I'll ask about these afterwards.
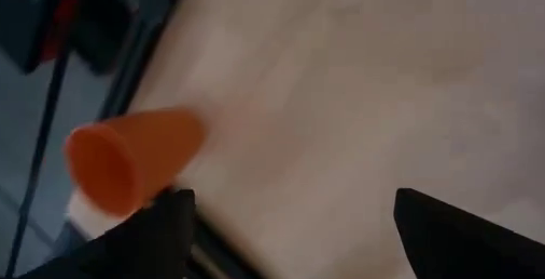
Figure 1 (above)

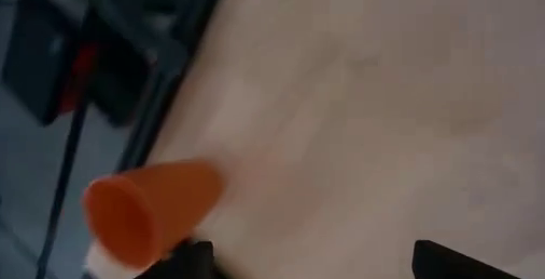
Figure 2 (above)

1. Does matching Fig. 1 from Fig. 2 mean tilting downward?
yes
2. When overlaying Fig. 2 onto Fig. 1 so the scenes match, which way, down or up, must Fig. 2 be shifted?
up
